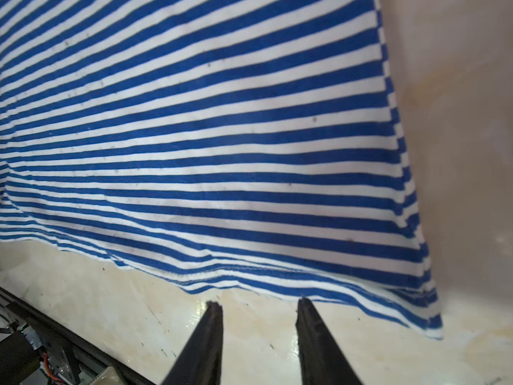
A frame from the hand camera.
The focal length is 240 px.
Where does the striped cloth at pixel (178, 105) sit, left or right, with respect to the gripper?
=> left
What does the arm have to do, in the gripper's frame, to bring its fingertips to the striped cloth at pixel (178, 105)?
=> 3.6 cm left; 6.3 cm up; 5.5 cm forward
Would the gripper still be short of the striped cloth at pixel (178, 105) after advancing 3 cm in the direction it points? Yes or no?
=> yes
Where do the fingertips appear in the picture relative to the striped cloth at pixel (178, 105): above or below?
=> below
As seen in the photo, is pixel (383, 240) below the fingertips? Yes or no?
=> no
